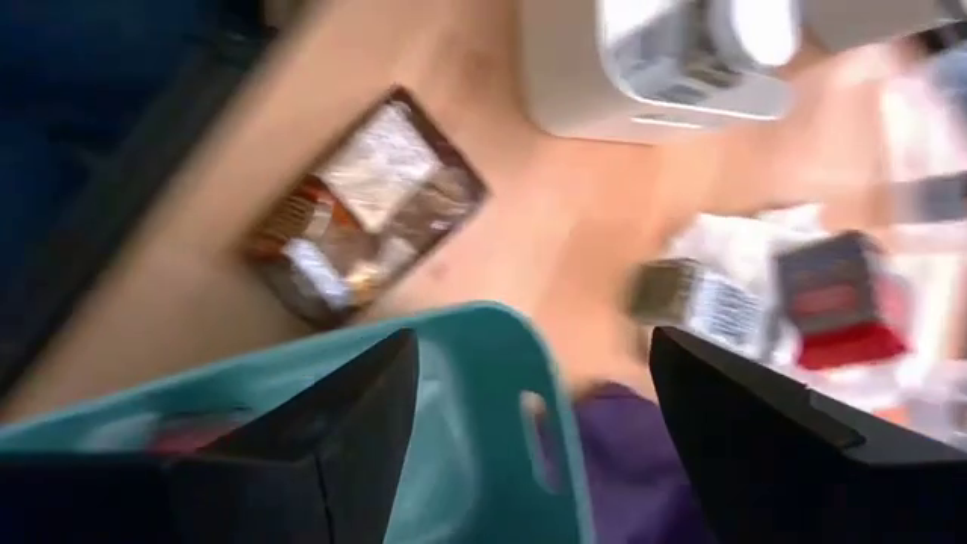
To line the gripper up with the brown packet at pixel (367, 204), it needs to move 6.5 centimeters left.
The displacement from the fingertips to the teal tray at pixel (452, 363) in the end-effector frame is 2.6 centimeters left, 8.1 centimeters down and 13.1 centimeters forward.
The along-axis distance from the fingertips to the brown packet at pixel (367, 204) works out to 13.6 centimeters.
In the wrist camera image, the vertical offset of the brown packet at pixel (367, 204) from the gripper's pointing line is 0.3 centimeters up.
